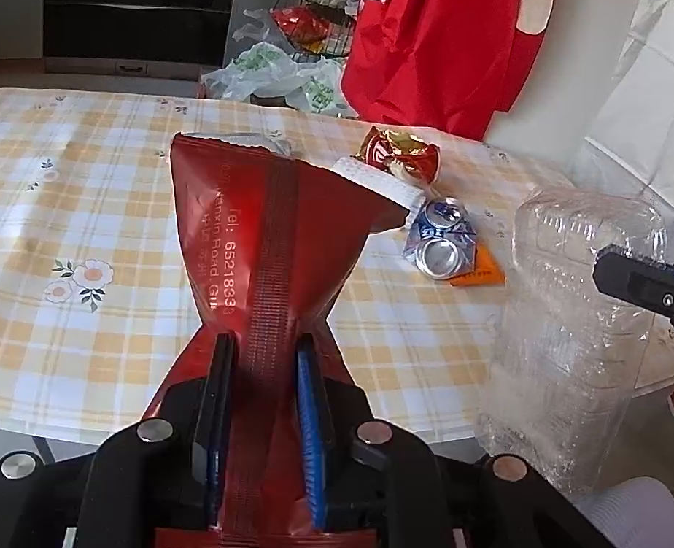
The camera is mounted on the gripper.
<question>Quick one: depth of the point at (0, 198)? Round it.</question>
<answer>Approx. 39 cm.</answer>
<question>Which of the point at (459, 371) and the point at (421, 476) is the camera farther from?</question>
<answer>The point at (459, 371).</answer>
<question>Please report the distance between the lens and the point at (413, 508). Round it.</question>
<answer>Approx. 7 cm.</answer>
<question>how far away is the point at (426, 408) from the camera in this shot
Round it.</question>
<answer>Approx. 37 cm.</answer>
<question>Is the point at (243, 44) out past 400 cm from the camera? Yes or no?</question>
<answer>No.</answer>
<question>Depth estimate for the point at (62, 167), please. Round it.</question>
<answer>Approx. 46 cm.</answer>
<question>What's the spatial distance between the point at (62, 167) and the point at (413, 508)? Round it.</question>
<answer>Approx. 55 cm.</answer>
